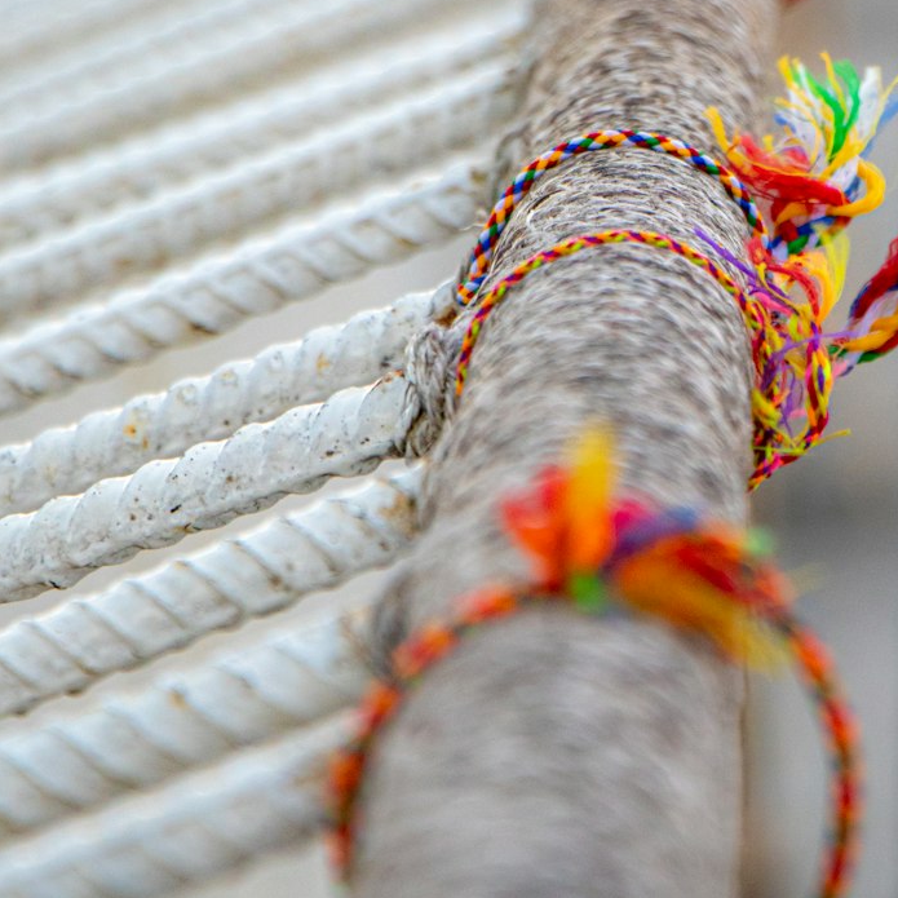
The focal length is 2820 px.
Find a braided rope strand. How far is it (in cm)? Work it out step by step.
Pixel: (576, 149)
Opposite edges: (483, 226), (724, 164)
Size in the image = sqrt((724 - 483)^2 + (226 - 164)^2) = 249 px
True size ≈ 5.5 cm
Distance = focal length * true size / size in the image = 2820 * 5.5 / 249 = 62.3 cm
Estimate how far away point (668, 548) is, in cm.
53.5
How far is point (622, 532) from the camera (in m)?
0.54
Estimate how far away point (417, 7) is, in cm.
80.8
